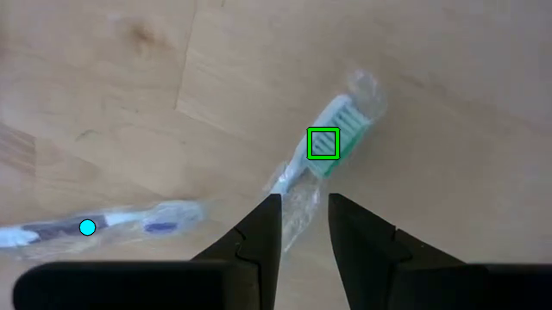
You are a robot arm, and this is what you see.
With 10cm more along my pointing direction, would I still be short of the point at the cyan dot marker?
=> Nope
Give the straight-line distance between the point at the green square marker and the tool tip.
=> I estimate 2.6cm.
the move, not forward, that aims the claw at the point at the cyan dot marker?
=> You'd go 13.3cm to the left and 5.0cm down.
